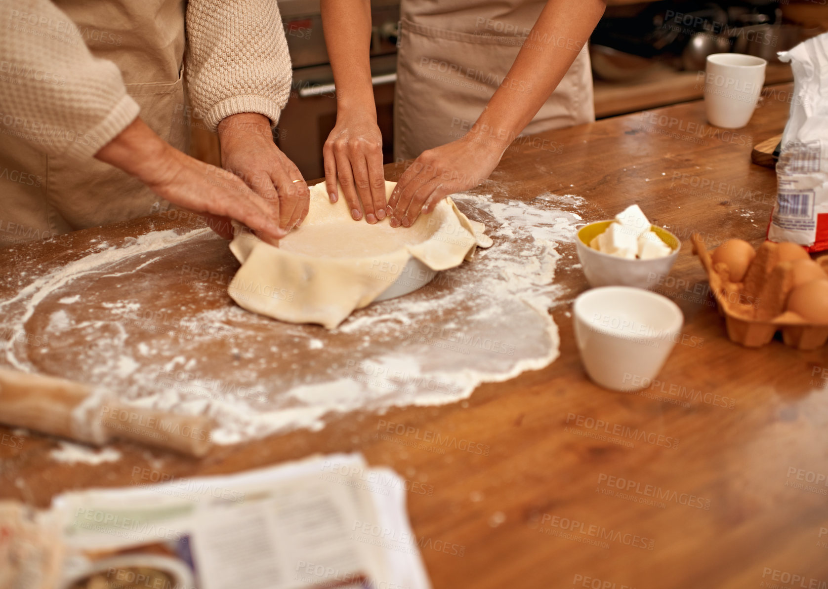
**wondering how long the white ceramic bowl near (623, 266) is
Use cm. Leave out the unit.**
9.0

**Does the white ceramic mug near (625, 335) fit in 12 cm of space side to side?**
Yes.

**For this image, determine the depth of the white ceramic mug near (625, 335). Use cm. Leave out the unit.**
76.5

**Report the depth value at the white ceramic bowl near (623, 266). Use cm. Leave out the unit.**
87.4

